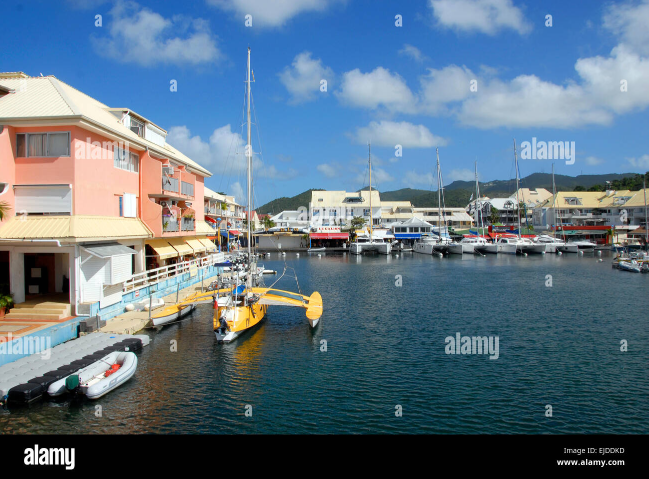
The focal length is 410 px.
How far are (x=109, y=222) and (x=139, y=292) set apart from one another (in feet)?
16.7

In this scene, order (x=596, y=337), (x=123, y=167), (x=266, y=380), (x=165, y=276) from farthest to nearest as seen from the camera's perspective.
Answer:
(x=165, y=276) > (x=123, y=167) > (x=596, y=337) > (x=266, y=380)

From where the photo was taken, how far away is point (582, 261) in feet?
213

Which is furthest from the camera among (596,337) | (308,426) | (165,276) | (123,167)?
(165,276)

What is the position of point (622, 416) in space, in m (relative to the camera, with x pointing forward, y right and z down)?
(13.44, 9.74, 5.80)

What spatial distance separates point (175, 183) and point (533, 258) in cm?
6296

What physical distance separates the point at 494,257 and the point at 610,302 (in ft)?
141

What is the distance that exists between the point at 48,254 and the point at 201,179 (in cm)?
2035

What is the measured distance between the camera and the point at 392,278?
4725 cm

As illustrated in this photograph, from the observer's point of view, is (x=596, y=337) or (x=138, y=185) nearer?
(x=596, y=337)

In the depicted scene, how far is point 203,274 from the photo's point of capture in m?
37.8

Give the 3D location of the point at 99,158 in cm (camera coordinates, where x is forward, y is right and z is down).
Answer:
(2299, -1261, -455)

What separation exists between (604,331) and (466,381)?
12.6 m

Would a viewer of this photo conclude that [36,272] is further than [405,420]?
Yes

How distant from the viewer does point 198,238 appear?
131 ft

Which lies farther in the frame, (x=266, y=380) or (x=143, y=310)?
(x=143, y=310)

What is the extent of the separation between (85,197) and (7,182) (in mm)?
3509

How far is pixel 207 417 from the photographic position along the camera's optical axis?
43.2 feet

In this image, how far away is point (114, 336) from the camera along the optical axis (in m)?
19.2

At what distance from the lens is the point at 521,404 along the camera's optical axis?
14.2 meters

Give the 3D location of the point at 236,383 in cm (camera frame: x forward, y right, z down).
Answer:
(1590, -341, 557)

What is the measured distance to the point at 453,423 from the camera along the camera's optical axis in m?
13.0

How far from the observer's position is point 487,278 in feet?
152
